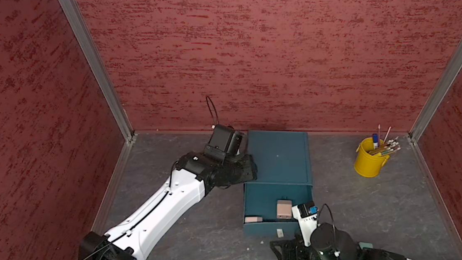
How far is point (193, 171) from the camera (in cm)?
56.6
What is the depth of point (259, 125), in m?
1.249
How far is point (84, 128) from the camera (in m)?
0.965
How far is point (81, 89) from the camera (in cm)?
95.3
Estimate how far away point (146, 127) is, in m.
1.255
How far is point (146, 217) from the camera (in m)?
0.484
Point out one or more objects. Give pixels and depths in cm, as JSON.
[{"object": "pens in cup", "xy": [386, 145], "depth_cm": 97.3}, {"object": "yellow pen cup", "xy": [368, 164], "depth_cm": 105.9}]
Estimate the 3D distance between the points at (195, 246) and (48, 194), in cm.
42.3
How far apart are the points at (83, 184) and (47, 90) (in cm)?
30.6
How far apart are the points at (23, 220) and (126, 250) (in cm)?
45.9
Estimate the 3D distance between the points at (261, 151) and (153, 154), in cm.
49.7
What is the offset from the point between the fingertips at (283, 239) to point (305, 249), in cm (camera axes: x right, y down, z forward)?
4.1, -0.2, -9.8
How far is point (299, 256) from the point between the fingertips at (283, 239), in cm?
10.6
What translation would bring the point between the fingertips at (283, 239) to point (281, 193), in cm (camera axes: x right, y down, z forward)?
0.4, -10.2, 11.9
